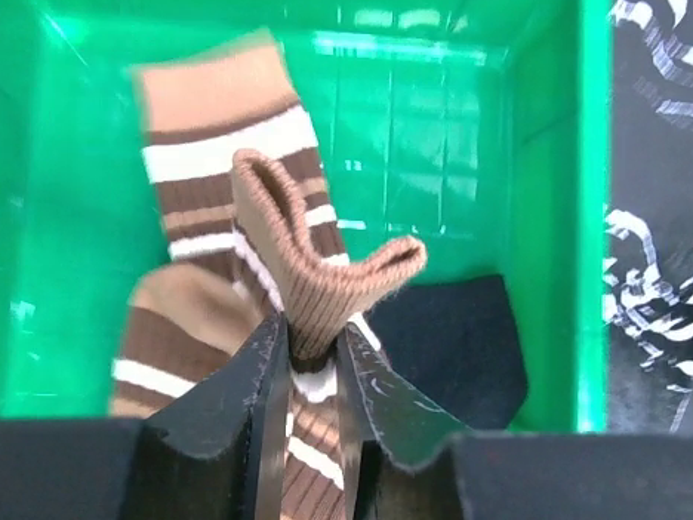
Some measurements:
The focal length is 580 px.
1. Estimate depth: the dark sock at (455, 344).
25.0 centimeters.
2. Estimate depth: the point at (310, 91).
26.5 centimeters.
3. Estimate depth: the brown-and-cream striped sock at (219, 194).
24.5 centimeters.
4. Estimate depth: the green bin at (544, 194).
23.8 centimeters.
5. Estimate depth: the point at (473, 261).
26.4 centimeters.
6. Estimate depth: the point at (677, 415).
27.4 centimeters.
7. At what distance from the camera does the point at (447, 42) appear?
26.9 centimeters.
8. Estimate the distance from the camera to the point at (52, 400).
24.3 centimeters.
